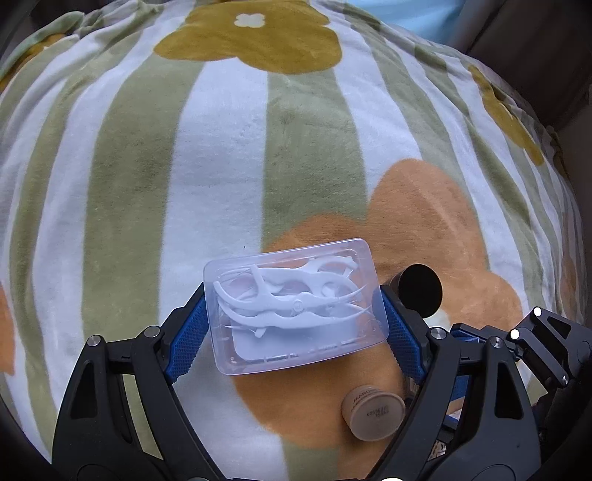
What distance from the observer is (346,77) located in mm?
201

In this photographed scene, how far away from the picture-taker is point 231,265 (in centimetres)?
9.8

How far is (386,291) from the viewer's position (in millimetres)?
102

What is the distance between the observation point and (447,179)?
0.180 m

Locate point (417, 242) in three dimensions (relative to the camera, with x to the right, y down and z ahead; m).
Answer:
(0.089, 0.013, 0.153)

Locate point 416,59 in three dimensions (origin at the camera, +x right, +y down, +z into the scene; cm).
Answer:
(22.1, -30.8, 29.5)

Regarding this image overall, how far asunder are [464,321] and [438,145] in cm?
17.1

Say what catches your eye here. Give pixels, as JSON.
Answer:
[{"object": "clear floss-pick box", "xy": [296, 307]}]

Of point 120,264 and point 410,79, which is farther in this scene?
point 410,79

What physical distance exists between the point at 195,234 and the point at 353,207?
0.104m

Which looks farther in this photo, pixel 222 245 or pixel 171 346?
pixel 222 245

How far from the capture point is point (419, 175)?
6.71 inches

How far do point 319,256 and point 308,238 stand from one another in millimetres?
41

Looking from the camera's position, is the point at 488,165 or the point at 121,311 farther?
the point at 488,165

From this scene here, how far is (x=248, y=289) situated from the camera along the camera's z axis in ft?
0.304

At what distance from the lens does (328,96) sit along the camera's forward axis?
18.2 centimetres

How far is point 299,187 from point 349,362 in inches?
4.58

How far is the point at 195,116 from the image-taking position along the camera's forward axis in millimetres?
144
